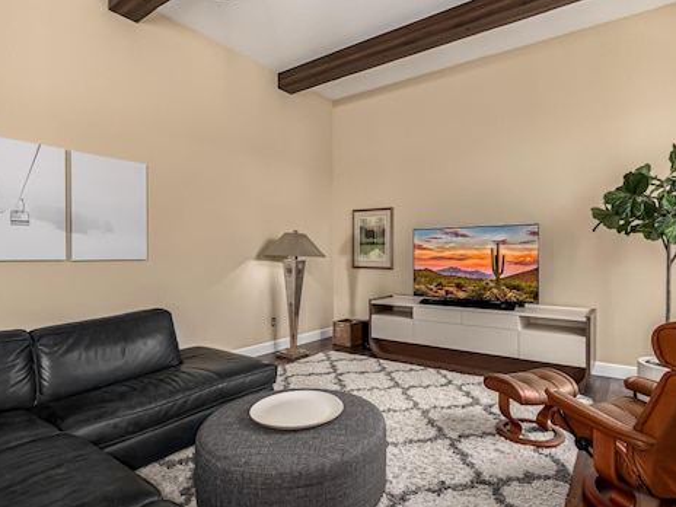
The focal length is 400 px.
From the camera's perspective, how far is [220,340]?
13.7ft

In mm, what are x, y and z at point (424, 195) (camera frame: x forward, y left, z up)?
(4811, -1065, 694)

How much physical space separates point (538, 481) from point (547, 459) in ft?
0.82

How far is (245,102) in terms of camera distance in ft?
14.7

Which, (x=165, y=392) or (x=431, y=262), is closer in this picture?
(x=165, y=392)

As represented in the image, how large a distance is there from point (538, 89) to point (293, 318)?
3.51 metres

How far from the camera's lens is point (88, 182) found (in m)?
3.24

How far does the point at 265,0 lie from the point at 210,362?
298cm

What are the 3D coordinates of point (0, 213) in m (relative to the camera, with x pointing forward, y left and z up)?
(2.83, 2.21, 0.26)

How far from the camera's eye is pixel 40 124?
303cm

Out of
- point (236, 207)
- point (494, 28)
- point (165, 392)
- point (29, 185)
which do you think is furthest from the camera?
point (236, 207)

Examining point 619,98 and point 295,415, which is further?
point 619,98

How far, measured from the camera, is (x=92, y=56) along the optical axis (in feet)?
10.9

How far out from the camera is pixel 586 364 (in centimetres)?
316

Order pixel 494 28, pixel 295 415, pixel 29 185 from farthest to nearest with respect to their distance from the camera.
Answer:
1. pixel 494 28
2. pixel 29 185
3. pixel 295 415

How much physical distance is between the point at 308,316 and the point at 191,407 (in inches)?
110

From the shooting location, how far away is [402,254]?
5.00 metres

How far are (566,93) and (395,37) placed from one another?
176cm

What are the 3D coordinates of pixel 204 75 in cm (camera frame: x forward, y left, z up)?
(409, 129, 175)

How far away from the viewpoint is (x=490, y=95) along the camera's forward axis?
4.30 m

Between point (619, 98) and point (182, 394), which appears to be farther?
point (619, 98)

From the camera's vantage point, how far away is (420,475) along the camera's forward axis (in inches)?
79.7

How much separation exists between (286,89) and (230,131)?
3.22ft
